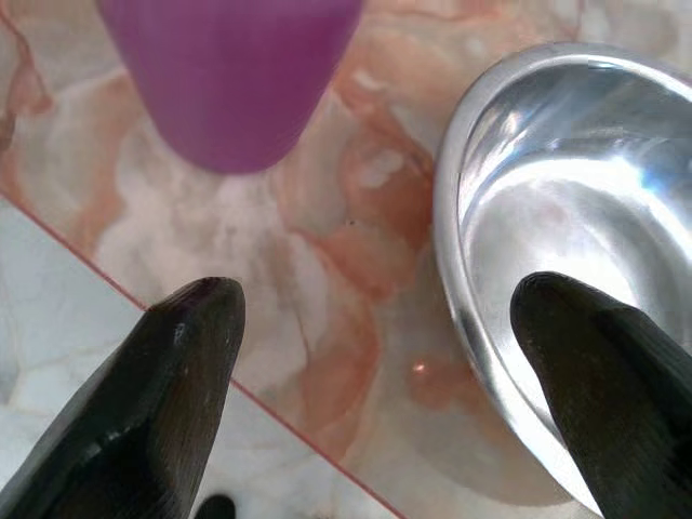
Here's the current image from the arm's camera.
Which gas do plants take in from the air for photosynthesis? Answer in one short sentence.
Plants take in carbon dioxide for photosynthesis.

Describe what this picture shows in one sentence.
Two dark gripper fingers reach over a marble-patterned surface, with a purple cup-like object at the top and a shiny metal bowl on the right.

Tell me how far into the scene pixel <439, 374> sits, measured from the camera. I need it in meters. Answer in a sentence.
It's roughly 0.150 m from the lens.

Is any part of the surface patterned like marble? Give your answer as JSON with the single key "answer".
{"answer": "yes"}

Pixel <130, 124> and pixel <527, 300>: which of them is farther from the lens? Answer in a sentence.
I'd go with pixel <130, 124>.

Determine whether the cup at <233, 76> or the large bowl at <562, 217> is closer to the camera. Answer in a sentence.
The cup is in front.

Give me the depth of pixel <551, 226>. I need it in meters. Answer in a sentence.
Pixel <551, 226> sits about 0.179 m away.

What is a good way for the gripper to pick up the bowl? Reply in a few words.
Pinch it by the rim.

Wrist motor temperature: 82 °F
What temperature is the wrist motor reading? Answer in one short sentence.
The wrist motor is reading 82 °F.

